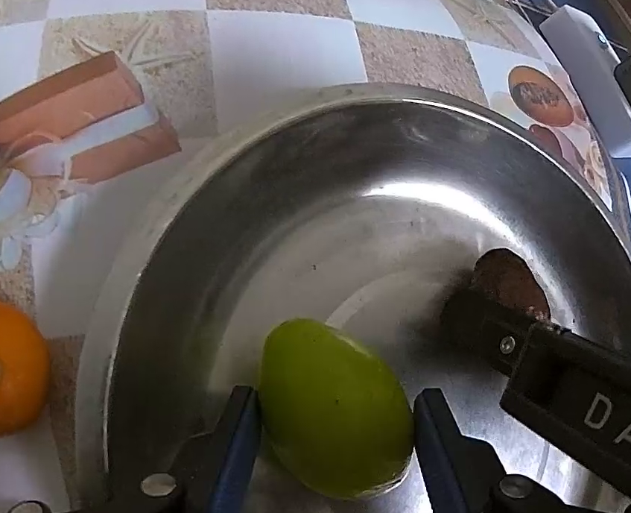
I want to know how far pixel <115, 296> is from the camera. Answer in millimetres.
Pixel <115, 296> sits about 99 millimetres away.

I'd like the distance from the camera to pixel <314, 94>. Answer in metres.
0.138 metres, roughly.

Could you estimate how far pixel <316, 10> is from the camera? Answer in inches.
Its depth is about 7.3 inches.

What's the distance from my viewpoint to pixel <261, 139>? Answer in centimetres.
12.7 centimetres from the camera.

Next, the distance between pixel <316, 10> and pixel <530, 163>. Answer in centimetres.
Somewhere around 11.5 centimetres.

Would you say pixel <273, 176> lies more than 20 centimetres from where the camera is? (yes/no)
no

